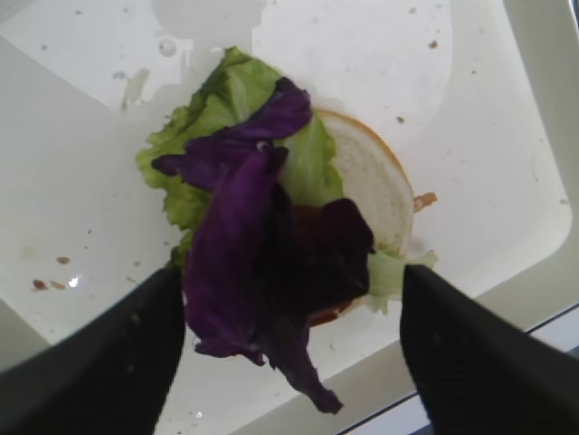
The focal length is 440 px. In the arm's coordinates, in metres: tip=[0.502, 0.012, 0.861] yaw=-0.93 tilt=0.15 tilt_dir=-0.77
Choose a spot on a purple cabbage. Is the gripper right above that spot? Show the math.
Purple cabbage: pixel (253, 264)
Where the gripper would land: (291, 290)
Offset right in the image ≈ -0.009 m
Offset up in the image ≈ 0.004 m
Image right, in the arm's axes = (cos(yaw), sin(yaw)) = (cos(-0.93), sin(-0.93)) = (0.598, -0.802)
Image up, in the arm's axes = (-sin(yaw), cos(yaw)) = (0.802, 0.598)
Move = offset right × image right + offset up × image up = -0.009 × (0.598, -0.802) + 0.004 × (0.802, 0.598) = (-0.002, 0.010) m
Target = tip + move = (0.502, 0.012) + (-0.002, 0.010) = (0.500, 0.022) m
Distance to move = √((-0.002)² + 0.010²) = 0.010 m
Lined up (within 0.02 m)? 0.010 < 0.02, so yes
